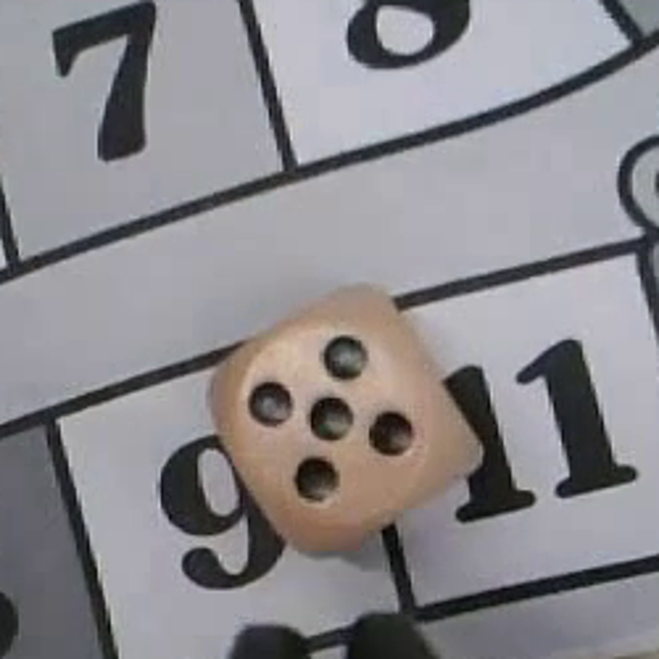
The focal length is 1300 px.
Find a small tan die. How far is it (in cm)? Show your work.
Location: (338, 420)
Edges: (242, 481), (431, 360)
Size in the image = sqrt((431 - 242)**2 + (481 - 360)**2) = 224 px
Real size ~ 2.9 cm
Distance = focal length * real size / size in the image = 1300 * 2.9 / 224 = 16.8 cm
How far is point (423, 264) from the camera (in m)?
0.20
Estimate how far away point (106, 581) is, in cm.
19.9
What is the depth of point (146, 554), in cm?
19.9
